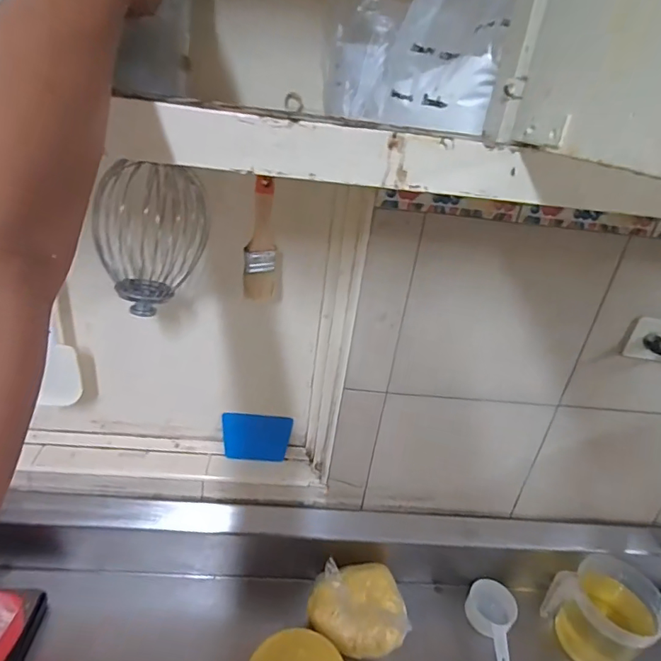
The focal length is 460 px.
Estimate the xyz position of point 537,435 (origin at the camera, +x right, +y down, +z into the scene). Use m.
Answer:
(0.363, 0.184, 0.810)

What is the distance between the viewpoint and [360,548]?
2.860 feet

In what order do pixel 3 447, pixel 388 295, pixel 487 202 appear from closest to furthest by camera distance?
pixel 3 447 → pixel 487 202 → pixel 388 295

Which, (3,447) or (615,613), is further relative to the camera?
(615,613)

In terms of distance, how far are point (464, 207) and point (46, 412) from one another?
2.682 feet

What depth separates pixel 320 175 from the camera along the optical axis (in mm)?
369

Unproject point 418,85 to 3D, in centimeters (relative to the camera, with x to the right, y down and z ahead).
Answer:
(8.5, -23.5, 44.3)

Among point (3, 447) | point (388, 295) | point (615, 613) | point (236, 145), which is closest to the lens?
point (3, 447)

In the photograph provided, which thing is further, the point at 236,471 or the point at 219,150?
the point at 236,471

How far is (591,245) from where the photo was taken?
2.149 feet

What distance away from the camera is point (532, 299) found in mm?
704

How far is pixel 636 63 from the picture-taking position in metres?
0.254

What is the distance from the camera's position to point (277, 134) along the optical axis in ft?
1.164

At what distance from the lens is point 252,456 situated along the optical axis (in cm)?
87.5

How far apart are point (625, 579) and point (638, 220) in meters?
0.633

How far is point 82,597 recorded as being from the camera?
83.1 centimetres

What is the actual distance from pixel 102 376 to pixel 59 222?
2.189ft

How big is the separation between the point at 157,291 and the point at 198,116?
1.062 ft

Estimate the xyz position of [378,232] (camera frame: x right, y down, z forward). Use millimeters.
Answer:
(66, -135, 637)

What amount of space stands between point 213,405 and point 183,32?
57.4 centimetres

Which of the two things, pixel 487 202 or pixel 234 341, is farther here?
pixel 234 341

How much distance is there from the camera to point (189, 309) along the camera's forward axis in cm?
75.4

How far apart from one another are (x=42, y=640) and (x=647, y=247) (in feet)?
3.690
